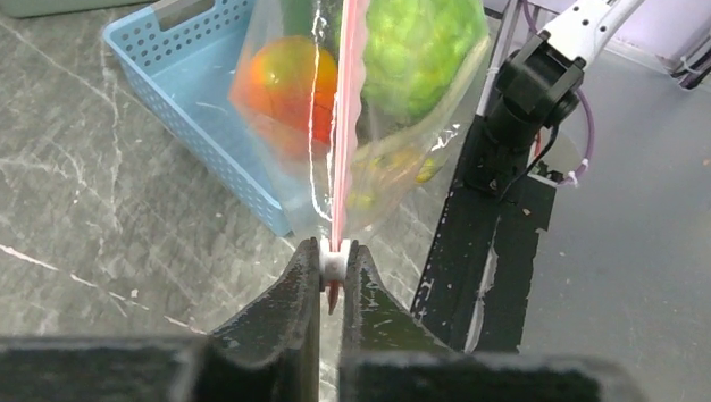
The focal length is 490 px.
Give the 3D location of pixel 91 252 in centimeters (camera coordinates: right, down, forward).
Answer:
(-25.9, 5.1, 48.1)

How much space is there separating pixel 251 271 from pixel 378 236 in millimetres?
141

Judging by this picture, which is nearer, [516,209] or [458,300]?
[458,300]

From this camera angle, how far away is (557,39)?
496 mm

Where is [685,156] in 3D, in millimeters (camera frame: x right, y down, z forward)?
(463, -63, 677)

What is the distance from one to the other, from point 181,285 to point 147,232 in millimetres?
69

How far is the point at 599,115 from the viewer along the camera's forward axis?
68.2 cm

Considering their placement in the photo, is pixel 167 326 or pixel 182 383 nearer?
pixel 182 383

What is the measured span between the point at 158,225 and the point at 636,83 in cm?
70.2

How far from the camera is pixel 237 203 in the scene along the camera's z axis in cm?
53.2

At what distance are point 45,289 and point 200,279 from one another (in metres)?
0.139

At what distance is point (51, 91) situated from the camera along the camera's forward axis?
564 millimetres

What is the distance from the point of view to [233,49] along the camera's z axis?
636 mm

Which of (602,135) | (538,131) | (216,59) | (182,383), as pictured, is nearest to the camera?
(182,383)

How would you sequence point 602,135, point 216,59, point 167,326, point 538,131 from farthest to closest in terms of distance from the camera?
1. point 602,135
2. point 216,59
3. point 538,131
4. point 167,326

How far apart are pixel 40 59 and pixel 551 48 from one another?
0.585 m

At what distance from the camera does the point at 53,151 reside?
0.527 metres

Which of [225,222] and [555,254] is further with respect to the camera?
[555,254]

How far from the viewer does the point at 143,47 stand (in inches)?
21.92

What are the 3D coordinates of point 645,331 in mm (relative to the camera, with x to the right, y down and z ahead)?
(320, 143, 534)

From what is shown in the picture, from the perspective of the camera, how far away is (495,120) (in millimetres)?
590

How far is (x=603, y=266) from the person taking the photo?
1.851ft

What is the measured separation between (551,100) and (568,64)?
4.0 centimetres
